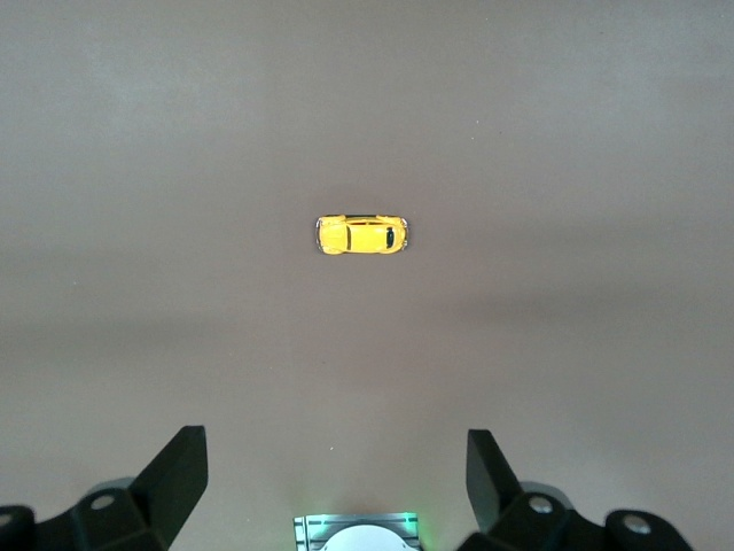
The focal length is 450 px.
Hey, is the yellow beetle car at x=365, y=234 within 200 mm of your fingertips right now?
No.

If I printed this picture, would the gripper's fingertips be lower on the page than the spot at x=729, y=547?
No.

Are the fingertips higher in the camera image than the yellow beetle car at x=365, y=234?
No.

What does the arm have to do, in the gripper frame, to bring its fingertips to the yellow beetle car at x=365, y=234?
Right by 9 mm, up by 67 mm and forward by 375 mm.

